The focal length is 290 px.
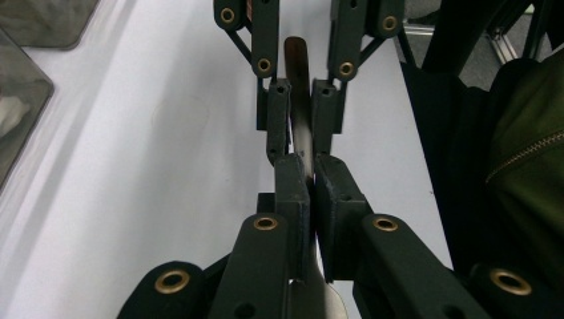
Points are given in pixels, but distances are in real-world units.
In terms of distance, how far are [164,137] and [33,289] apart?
107mm

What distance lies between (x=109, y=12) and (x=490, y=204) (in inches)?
13.91

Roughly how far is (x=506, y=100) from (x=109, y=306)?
37.1 cm

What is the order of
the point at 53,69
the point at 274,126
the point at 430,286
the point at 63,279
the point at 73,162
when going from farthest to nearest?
the point at 53,69, the point at 73,162, the point at 63,279, the point at 274,126, the point at 430,286

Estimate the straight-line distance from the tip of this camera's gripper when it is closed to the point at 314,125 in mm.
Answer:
21

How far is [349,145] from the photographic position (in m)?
0.20

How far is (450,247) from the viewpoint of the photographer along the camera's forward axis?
0.704 feet

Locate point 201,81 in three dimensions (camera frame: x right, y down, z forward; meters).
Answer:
(-0.062, -0.060, 0.220)

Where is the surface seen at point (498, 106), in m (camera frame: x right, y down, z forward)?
(0.216, -0.053, 0.286)

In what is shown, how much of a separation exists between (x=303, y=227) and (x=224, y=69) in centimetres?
18.1

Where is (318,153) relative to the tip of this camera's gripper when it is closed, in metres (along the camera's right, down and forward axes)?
(0.004, -0.010, -0.005)

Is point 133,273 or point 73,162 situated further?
point 73,162

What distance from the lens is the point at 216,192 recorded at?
0.18 metres

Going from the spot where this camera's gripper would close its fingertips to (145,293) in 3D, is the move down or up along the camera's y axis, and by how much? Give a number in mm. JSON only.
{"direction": "down", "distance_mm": 17}

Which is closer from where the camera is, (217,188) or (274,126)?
(274,126)

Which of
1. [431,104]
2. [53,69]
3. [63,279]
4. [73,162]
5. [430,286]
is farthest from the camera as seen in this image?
[431,104]

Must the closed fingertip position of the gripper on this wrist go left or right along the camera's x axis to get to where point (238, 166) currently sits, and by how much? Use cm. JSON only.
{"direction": "left", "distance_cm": 3.8}

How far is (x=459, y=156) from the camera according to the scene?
0.845 feet

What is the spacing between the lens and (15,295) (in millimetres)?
148

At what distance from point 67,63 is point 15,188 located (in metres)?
0.10

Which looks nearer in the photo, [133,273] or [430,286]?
[430,286]

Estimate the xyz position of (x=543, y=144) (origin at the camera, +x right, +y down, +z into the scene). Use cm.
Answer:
(16.6, -1.0, 18.2)

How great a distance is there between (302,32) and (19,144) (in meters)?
0.22

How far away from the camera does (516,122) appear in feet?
0.68

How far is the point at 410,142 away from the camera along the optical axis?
20.0 cm

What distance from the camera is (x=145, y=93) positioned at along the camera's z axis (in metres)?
0.21

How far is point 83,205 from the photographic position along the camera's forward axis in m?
0.17
